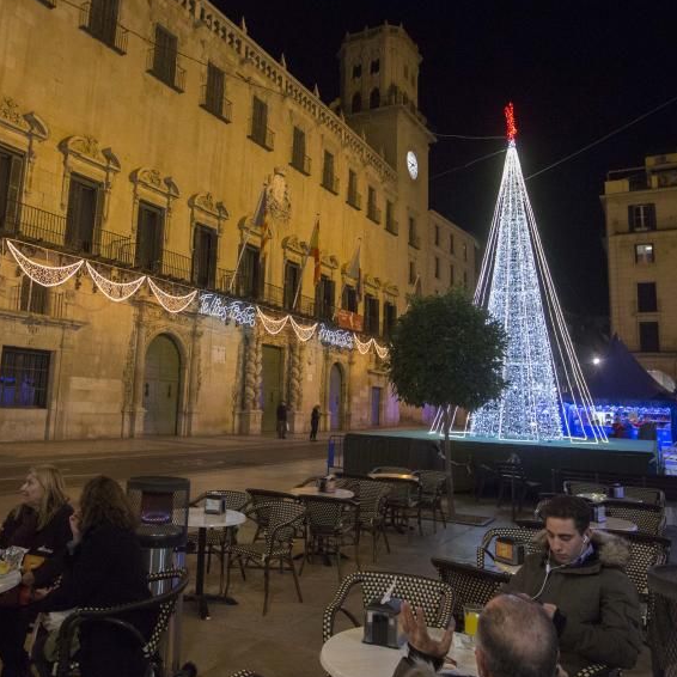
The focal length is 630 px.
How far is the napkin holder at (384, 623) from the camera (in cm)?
291.2
